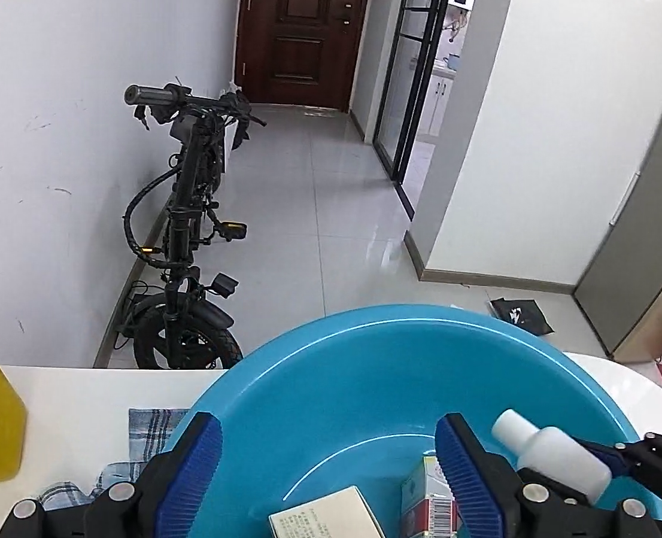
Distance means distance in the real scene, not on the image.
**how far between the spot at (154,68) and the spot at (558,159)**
1.72 m

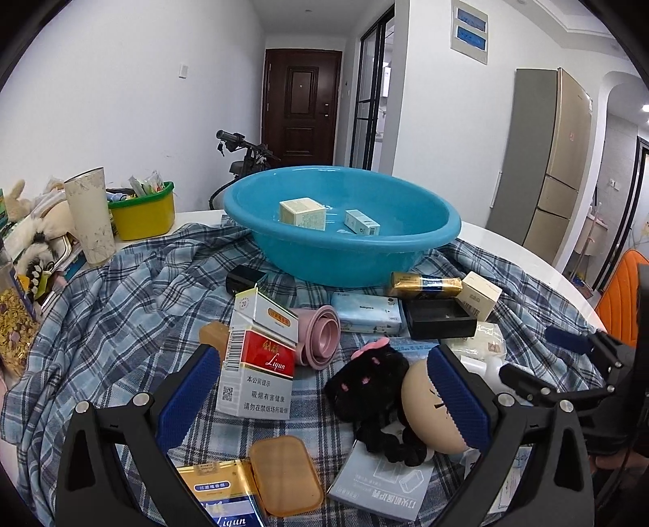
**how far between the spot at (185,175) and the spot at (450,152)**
1.69 m

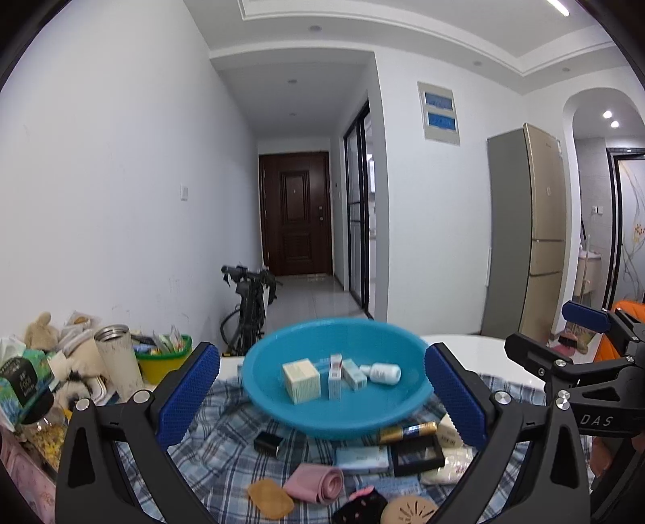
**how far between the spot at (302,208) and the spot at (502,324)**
3.47 m

